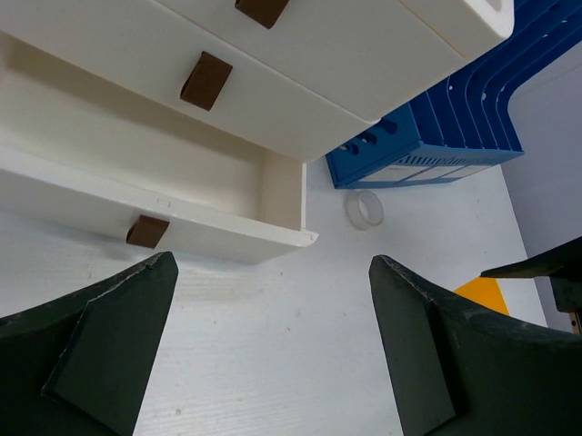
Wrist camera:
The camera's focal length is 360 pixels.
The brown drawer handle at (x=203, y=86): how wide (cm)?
About 2.0cm, judging by the image.
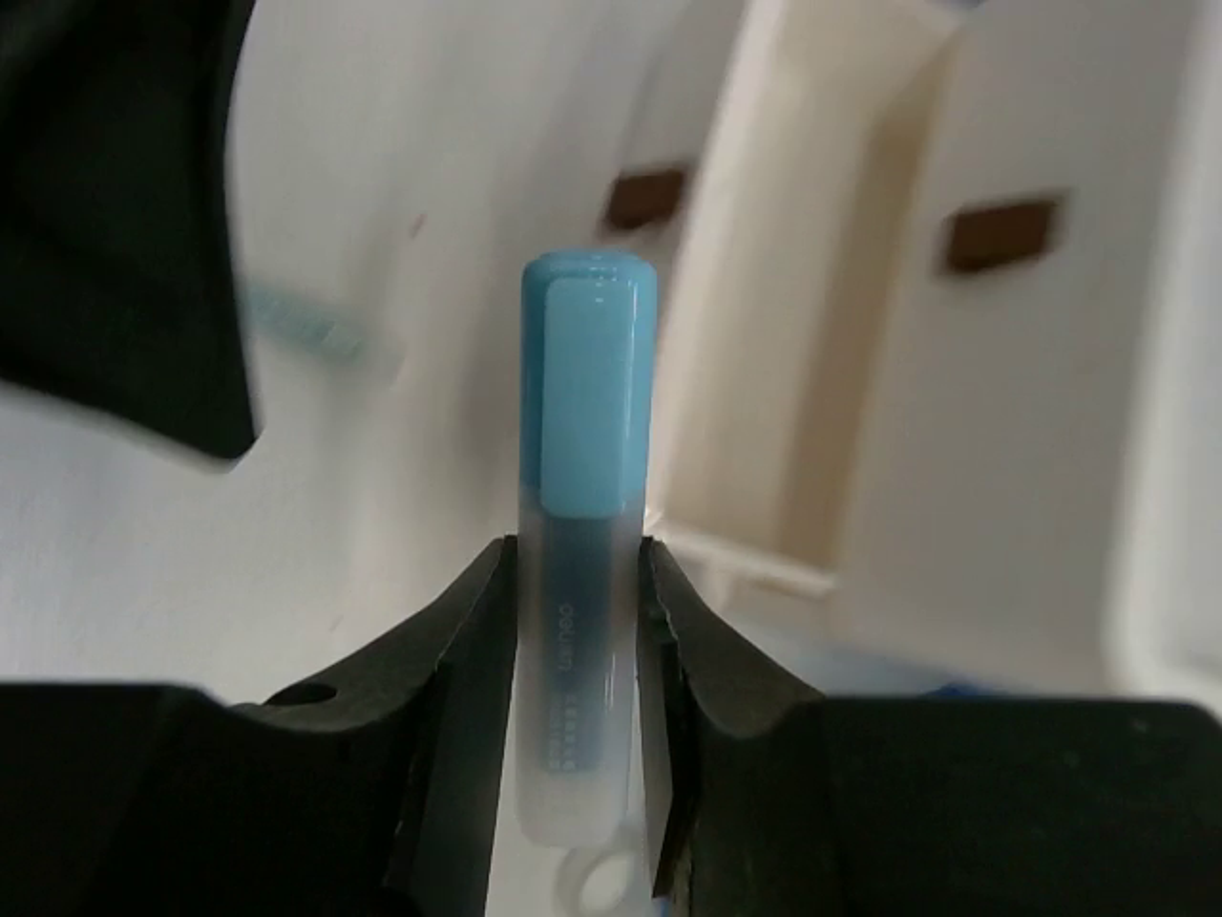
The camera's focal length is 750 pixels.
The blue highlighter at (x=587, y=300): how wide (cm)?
About 2.2cm, judging by the image.
